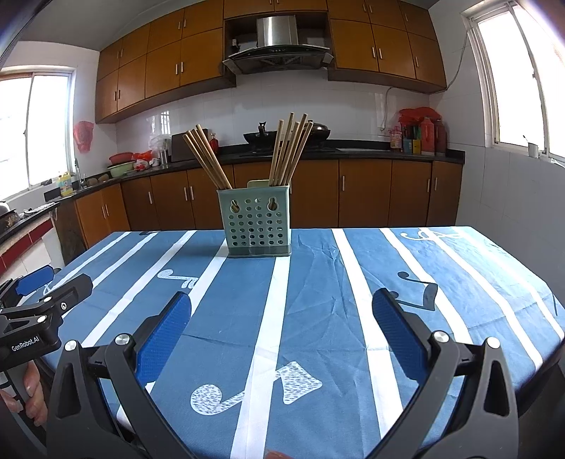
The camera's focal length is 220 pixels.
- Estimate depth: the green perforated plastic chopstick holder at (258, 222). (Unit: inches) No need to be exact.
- I'd say 16 in.
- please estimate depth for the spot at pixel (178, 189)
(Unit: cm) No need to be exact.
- About 161 cm from the camera.
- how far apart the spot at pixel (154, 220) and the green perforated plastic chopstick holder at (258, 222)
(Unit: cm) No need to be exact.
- Roughly 172 cm.
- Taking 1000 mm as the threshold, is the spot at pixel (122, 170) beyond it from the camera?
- Yes
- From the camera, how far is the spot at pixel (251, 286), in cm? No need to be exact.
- It's roughly 35 cm from the lens.
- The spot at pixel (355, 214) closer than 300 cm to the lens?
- Yes
